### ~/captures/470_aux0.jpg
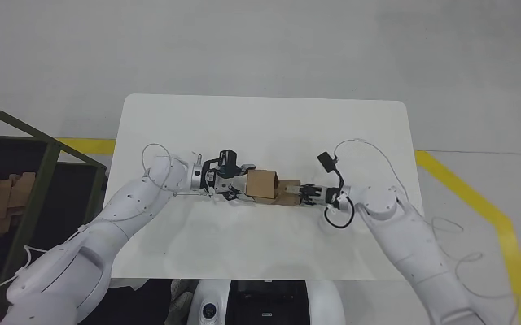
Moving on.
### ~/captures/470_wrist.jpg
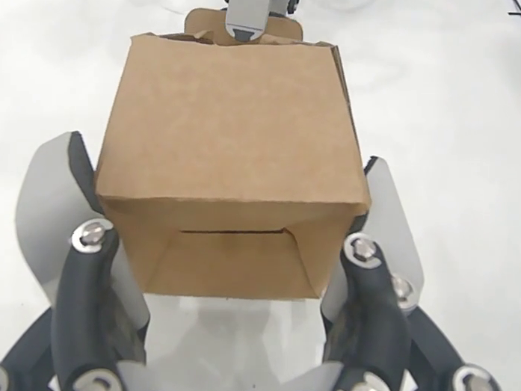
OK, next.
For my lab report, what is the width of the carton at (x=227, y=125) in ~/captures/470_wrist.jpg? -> 79 mm
